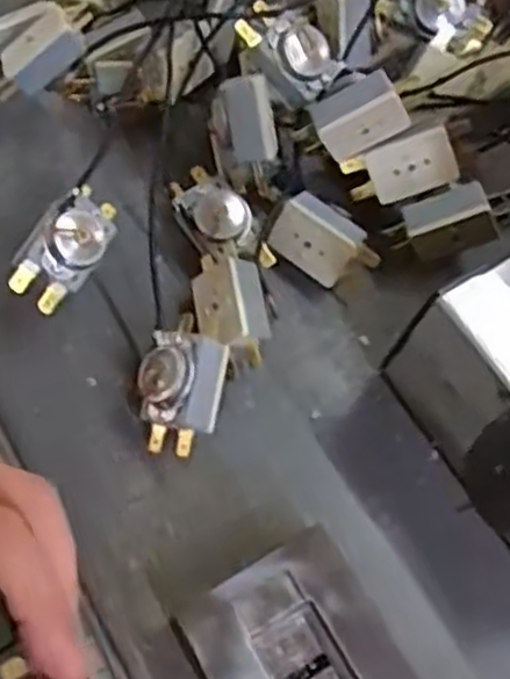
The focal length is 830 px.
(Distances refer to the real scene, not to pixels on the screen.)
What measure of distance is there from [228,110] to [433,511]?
194 mm

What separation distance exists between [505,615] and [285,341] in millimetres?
141

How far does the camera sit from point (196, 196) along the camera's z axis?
0.381 meters

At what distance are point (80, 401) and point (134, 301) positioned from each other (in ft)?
0.177

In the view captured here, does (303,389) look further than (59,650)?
Yes

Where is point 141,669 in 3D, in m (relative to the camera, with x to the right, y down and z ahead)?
(-0.044, 0.123, 0.328)

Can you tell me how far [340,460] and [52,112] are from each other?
0.221 meters

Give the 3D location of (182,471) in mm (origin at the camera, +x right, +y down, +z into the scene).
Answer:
(-31, 54, 357)

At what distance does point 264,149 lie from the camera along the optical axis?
14.54 inches

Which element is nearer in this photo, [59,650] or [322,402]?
[59,650]

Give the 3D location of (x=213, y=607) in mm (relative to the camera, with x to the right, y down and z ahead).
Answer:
(-16, 95, 314)

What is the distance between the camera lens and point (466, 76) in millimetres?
381

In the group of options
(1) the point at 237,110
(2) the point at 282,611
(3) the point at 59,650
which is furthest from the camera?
(1) the point at 237,110

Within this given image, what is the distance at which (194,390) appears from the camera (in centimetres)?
33.9

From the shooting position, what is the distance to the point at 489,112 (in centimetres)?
39.0

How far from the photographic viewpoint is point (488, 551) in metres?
0.365

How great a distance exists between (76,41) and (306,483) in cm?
22.3

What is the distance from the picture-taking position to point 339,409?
37.8cm

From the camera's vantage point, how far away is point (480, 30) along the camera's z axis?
0.413 meters

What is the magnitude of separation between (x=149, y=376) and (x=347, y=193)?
5.42 inches

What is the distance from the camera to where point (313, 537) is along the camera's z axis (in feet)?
1.079

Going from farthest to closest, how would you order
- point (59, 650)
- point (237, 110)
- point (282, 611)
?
1. point (237, 110)
2. point (282, 611)
3. point (59, 650)
